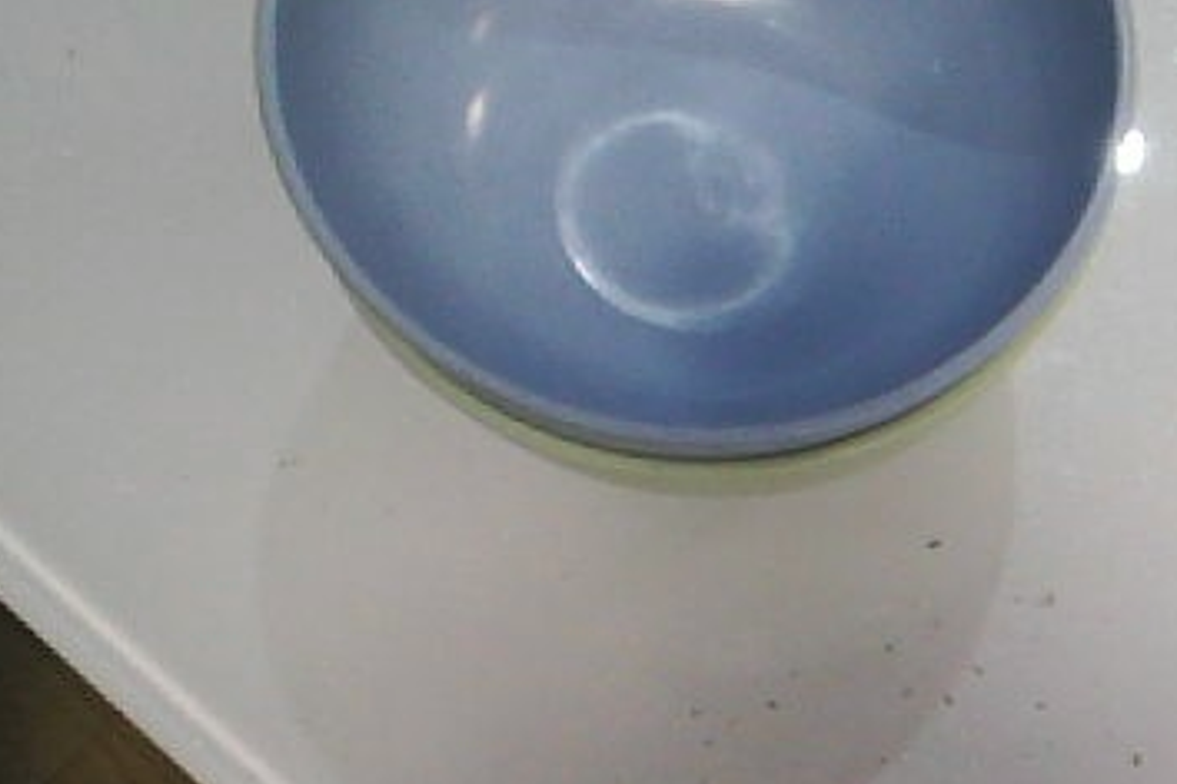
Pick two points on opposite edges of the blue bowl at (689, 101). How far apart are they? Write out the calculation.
Actual span ≈ 13.2 cm
Edges: (267, 121), (1118, 121)
Span in pixels = 1118 - 267 = 851 px
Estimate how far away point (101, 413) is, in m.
0.313
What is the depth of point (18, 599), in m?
0.304
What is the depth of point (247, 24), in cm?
34.1
